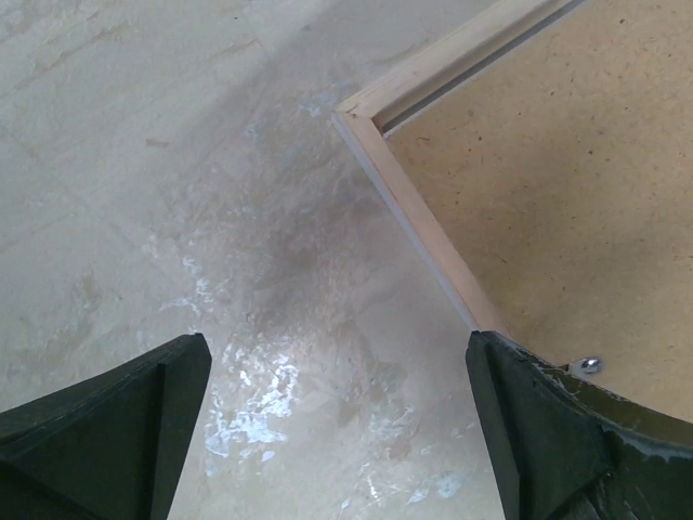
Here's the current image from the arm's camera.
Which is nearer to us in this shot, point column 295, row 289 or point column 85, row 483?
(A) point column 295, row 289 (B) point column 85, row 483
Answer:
B
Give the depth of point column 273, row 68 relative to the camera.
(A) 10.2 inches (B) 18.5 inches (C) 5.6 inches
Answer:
A
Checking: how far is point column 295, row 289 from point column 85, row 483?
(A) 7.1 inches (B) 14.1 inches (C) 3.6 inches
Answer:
A
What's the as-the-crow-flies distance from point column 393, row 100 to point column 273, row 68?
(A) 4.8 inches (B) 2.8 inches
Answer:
B
